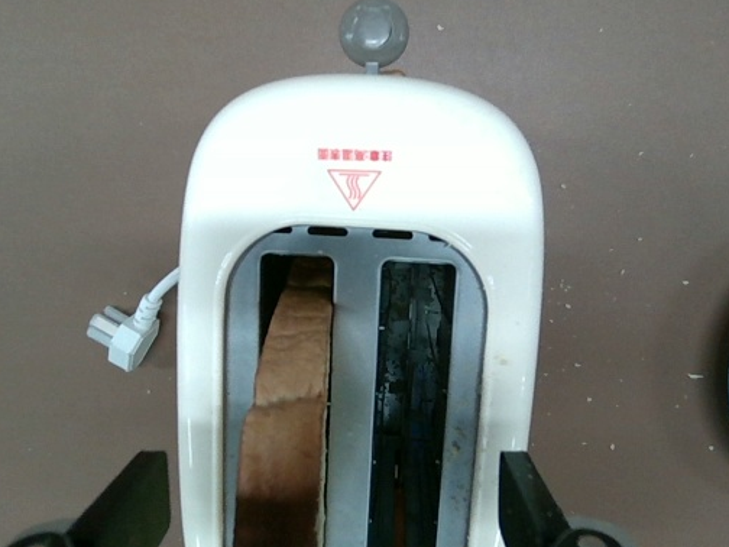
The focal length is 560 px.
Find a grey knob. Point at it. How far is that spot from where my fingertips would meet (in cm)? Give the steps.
Where the fingertips would meet: at (335, 462), depth ≈ 16.4 cm
Grey knob: at (373, 23), depth ≈ 19.1 cm
Forward = object depth - fingertip depth = 19.1 - 16.4 = 2.7 cm
Right of the fingertips ≈ 1.1 cm
Down from the fingertips ≈ -14.0 cm
Total distance = √(forward² + right² + down²) = √(2.7² + 1.1² + (-14.0)²) = 14.3 cm
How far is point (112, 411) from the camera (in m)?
0.371
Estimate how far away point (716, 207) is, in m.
0.335
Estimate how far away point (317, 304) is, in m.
0.189
